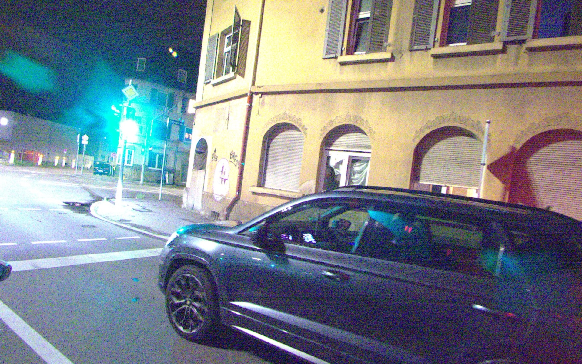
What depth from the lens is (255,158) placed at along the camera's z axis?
857 centimetres

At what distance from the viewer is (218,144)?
33.0 ft

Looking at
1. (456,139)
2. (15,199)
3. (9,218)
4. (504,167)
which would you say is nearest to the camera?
(504,167)

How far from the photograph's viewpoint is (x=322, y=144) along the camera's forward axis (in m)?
7.69

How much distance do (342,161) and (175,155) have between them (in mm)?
28094

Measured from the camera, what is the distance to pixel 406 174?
6.67 metres

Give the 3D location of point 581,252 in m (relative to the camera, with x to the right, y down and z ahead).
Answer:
(1.58, 0.33, 1.63)

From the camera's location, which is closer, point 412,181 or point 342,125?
point 412,181

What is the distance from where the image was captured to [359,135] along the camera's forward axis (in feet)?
24.3

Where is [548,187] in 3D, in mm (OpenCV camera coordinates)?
(4885, -41, 5708)

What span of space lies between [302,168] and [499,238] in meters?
6.19

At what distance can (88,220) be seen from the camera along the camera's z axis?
806 centimetres

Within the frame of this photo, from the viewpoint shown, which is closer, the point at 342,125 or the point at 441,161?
the point at 441,161

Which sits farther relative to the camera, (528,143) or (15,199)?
(15,199)

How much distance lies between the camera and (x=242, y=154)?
8635mm

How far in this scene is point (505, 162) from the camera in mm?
5820

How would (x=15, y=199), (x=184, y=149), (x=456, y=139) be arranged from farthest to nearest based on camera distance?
(x=184, y=149)
(x=15, y=199)
(x=456, y=139)

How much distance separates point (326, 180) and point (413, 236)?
611 centimetres

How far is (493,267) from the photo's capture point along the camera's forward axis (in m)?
2.89

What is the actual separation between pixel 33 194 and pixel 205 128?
23.7 feet

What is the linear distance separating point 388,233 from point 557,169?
5.62 m

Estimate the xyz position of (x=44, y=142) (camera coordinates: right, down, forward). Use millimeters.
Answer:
(-51890, -9515, 62528)

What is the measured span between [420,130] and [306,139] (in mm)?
2745
